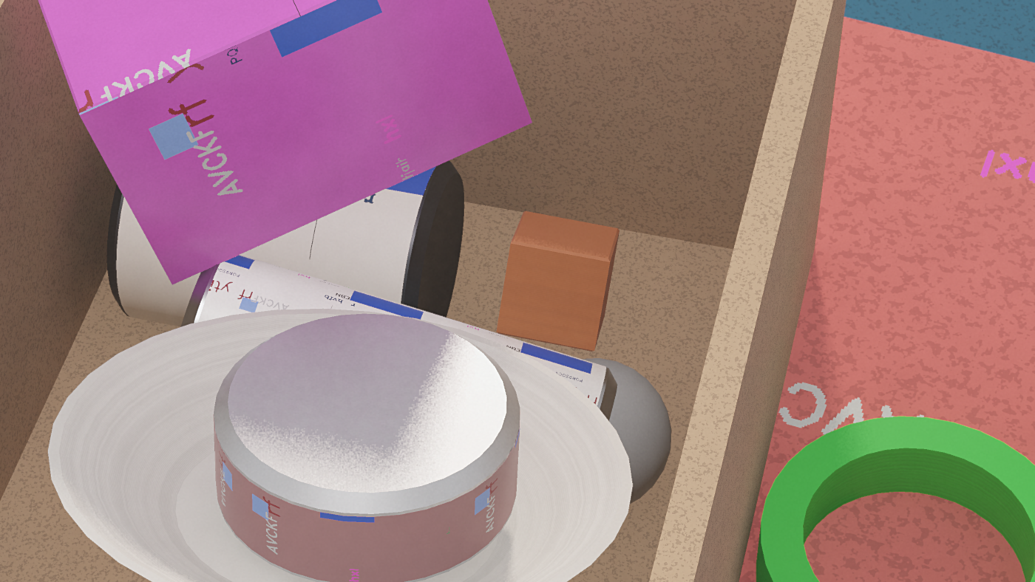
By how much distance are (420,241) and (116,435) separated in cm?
16.5

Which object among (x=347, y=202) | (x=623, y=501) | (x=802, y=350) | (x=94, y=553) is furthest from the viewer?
(x=802, y=350)

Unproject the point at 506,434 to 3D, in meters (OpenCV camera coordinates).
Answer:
(-0.003, 0.039, 0.738)

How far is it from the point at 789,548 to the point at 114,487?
0.237m

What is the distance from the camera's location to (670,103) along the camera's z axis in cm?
94.3

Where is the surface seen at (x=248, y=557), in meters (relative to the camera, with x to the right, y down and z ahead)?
(-0.074, 0.074, 0.743)

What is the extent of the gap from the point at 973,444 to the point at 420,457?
0.251 metres

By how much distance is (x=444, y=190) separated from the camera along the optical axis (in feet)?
3.002

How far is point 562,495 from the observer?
76.9 cm

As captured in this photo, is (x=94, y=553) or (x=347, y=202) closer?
(x=347, y=202)

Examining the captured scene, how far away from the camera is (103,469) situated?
2.471ft

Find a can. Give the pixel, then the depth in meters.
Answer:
(366, 450), 0.728 meters

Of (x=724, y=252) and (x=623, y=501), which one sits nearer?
(x=623, y=501)

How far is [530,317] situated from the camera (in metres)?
0.844

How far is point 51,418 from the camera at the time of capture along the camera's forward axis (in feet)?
3.069

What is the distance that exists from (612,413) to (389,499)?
0.173m

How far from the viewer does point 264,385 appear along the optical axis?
747mm

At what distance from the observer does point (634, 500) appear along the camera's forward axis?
892 millimetres
